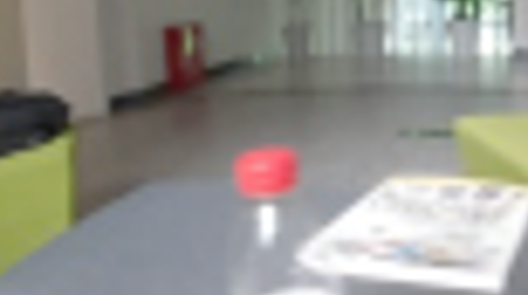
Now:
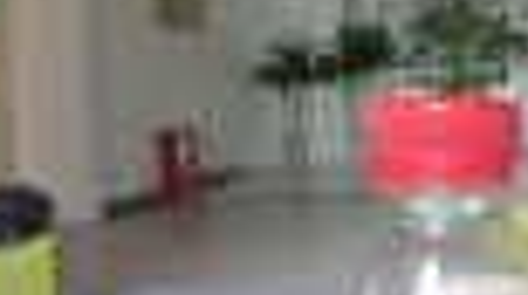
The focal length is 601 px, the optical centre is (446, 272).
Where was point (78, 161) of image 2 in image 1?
[86, 59]
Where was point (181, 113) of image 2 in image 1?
[188, 9]
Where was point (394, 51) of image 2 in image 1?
out of view
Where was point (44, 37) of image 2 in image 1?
out of view
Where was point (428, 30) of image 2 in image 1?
out of view
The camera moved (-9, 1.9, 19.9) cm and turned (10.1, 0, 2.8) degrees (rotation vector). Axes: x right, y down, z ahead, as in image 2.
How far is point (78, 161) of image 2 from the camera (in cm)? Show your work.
Match in image 1: (86, 59)
Lens distortion: too large to triangulate
Depth by eye ~ 397.9 cm
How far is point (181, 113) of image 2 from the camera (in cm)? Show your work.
Match in image 1: (188, 9)
Lens distortion: too large to triangulate
Depth by eye ~ 502.4 cm
